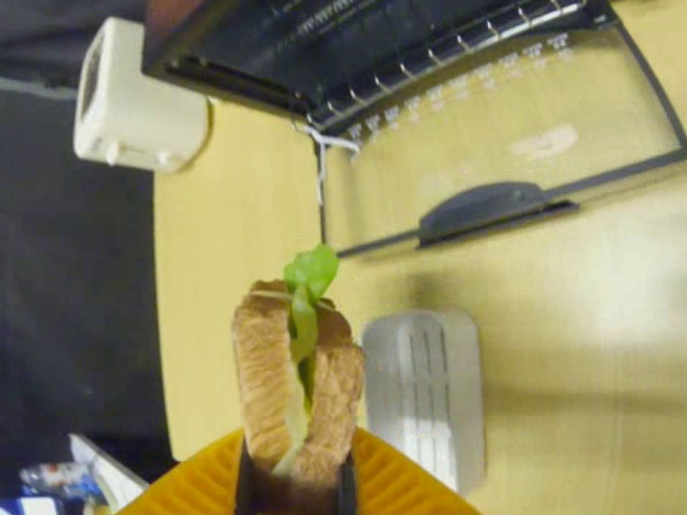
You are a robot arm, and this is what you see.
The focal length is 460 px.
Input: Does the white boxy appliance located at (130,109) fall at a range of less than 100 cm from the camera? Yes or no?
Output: yes
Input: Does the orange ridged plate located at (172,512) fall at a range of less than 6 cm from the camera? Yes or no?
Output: no
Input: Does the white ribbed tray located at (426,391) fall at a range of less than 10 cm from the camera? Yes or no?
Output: no
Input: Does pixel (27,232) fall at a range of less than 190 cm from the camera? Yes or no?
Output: yes
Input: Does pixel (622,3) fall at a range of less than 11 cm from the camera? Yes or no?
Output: no
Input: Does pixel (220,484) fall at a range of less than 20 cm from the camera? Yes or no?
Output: yes
